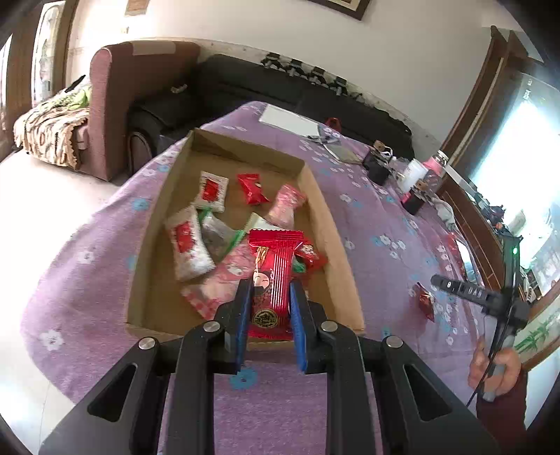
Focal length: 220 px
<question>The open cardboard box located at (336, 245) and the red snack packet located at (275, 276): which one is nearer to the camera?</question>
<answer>I'd say the red snack packet.</answer>
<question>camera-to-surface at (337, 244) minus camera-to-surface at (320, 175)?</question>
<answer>About -185 millimetres.</answer>
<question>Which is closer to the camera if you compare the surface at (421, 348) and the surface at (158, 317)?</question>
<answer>That would be the surface at (158, 317).</answer>
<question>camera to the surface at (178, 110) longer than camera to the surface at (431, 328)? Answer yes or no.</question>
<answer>yes</answer>
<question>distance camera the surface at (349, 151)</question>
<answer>Depth: 618 millimetres.</answer>
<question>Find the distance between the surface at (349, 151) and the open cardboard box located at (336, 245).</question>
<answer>roughly 484 millimetres</answer>
